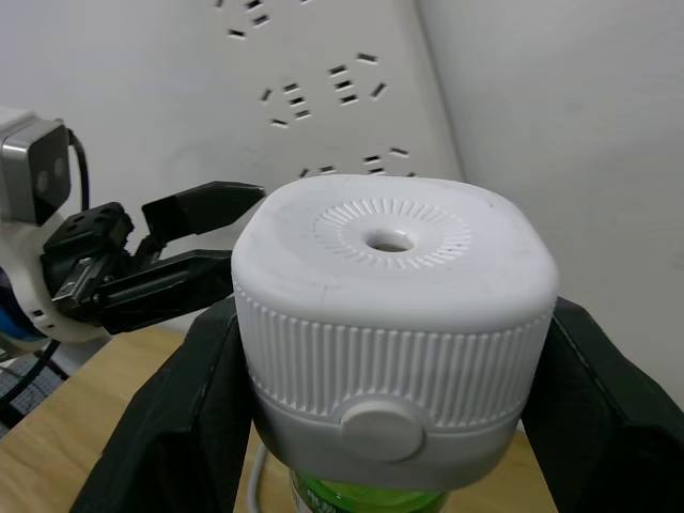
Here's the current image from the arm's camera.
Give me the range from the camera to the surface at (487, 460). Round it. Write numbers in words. Seven centimetres
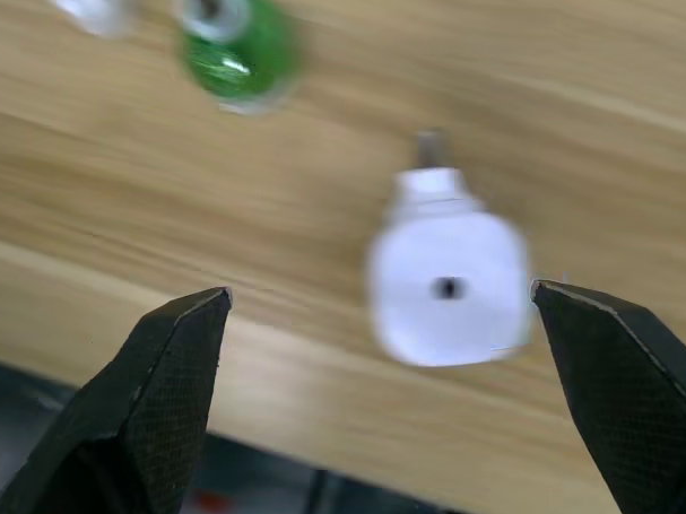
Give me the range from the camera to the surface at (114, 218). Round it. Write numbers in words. Nineteen centimetres
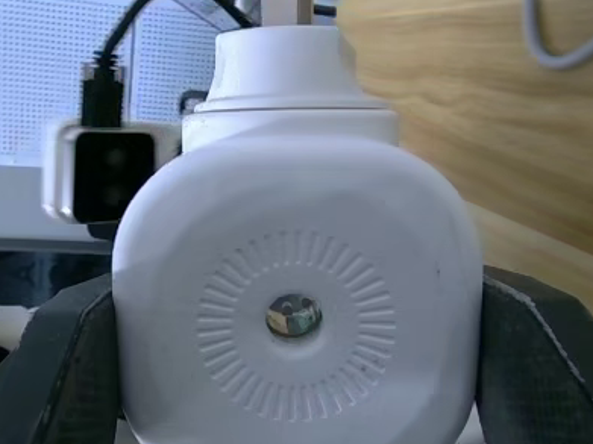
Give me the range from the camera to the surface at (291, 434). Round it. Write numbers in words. Nine centimetres
